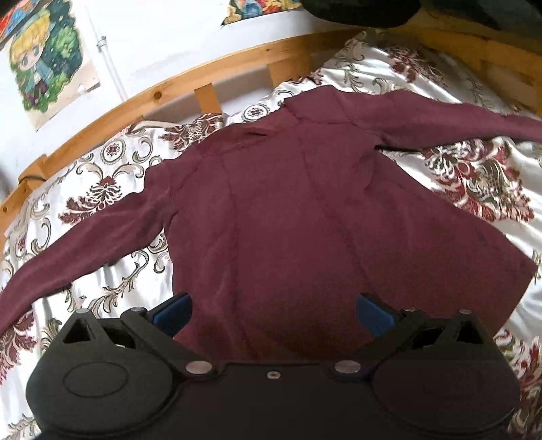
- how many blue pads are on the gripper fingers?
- There are two blue pads.
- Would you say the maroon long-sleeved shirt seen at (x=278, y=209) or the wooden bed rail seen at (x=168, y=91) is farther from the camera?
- the wooden bed rail
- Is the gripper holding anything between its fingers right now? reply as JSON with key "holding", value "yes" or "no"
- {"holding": "no"}
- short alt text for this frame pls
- Garment spread out on a bed
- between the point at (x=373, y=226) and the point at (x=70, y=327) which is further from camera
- the point at (x=373, y=226)
